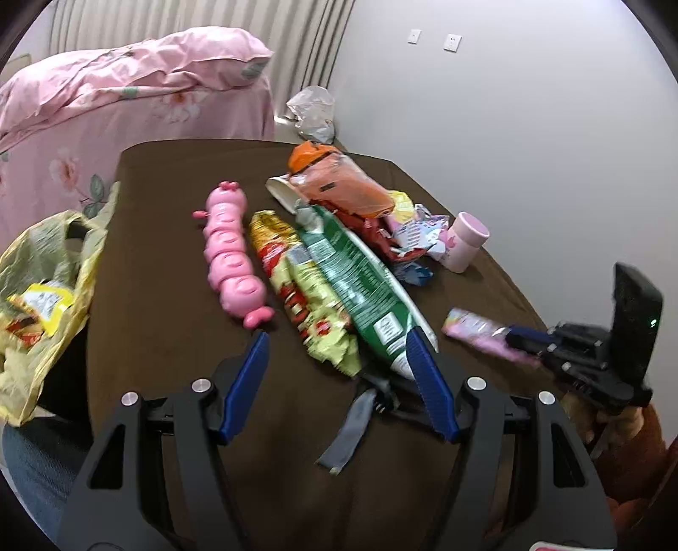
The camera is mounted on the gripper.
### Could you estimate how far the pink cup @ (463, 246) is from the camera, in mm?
296 mm or so.

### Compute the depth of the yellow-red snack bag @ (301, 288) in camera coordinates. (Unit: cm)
Maybe 18.1 cm.

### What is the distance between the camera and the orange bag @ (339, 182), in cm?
Roughly 24.2 cm from the viewpoint.

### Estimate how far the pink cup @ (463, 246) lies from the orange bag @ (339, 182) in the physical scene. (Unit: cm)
Roughly 17.4 cm in a straight line.

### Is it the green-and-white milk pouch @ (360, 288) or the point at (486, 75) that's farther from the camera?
Looks like the point at (486, 75).

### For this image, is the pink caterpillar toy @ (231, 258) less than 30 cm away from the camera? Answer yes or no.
Yes.

